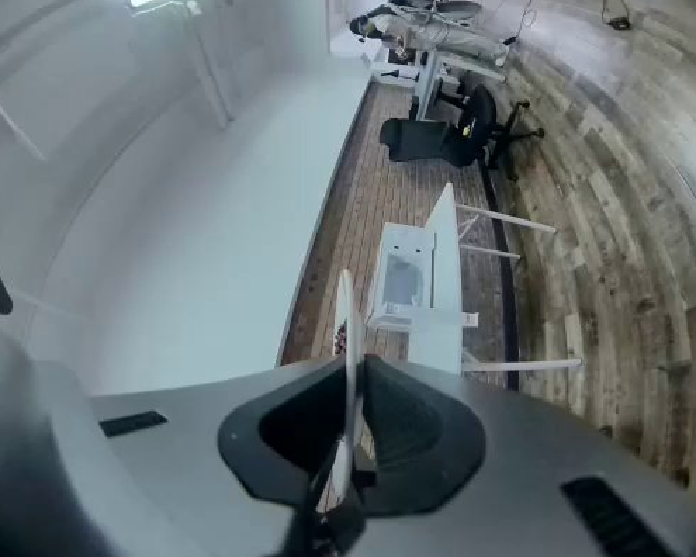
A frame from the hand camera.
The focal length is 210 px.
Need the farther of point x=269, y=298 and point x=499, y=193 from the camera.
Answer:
point x=499, y=193
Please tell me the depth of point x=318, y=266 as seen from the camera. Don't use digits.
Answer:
five feet
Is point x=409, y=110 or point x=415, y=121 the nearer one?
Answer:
point x=415, y=121
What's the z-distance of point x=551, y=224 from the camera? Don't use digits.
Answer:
three feet
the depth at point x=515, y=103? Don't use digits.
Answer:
four feet
